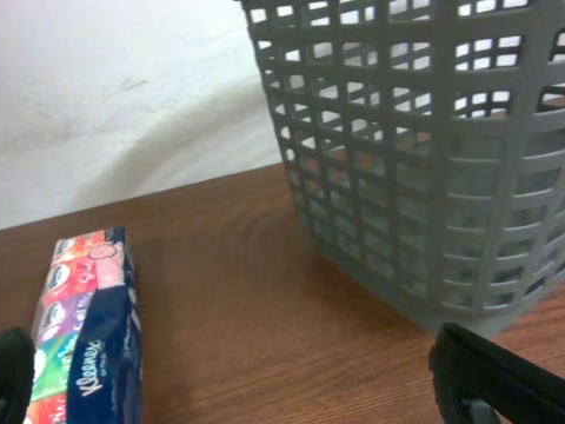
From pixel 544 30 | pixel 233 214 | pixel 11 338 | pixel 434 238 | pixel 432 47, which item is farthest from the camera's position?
pixel 233 214

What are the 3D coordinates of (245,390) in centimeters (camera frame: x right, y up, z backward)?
(-2.8, -13.3, -28.2)

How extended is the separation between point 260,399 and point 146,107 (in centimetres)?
43.8

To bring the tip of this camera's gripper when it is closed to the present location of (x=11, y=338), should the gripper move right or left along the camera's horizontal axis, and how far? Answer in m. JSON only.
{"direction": "left", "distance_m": 0.046}

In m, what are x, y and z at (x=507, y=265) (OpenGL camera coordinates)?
(0.138, -0.033, -0.247)

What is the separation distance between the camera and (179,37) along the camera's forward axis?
516 mm

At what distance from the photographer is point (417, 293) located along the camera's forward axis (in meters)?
0.30

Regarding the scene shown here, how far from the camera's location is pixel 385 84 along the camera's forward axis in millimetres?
213

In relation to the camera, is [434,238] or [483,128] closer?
[483,128]

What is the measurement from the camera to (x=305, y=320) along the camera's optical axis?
33.5cm

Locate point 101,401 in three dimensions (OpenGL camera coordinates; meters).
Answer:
(-0.112, -0.118, -0.226)

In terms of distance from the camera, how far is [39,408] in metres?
0.08

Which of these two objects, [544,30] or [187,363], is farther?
[187,363]

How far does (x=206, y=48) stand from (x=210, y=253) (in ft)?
0.97

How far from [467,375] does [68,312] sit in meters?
0.31

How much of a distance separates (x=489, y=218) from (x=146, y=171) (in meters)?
0.50

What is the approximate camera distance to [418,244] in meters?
0.27

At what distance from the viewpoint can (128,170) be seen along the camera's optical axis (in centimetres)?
58.1

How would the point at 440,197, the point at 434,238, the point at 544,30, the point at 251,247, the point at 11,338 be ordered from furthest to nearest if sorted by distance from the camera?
the point at 251,247 → the point at 434,238 → the point at 440,197 → the point at 544,30 → the point at 11,338

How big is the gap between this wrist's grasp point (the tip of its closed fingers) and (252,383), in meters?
0.21

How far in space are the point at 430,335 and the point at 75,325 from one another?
27.7 cm

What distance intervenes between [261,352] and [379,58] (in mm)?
232

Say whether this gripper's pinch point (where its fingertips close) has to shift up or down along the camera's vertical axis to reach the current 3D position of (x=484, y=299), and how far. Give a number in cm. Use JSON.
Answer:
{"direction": "down", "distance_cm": 2.5}

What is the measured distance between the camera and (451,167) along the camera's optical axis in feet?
0.69

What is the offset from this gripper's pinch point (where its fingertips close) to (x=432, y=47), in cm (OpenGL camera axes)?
(7.7, 10.8, -8.3)

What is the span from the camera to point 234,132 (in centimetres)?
60.1

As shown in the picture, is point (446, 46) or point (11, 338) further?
point (446, 46)
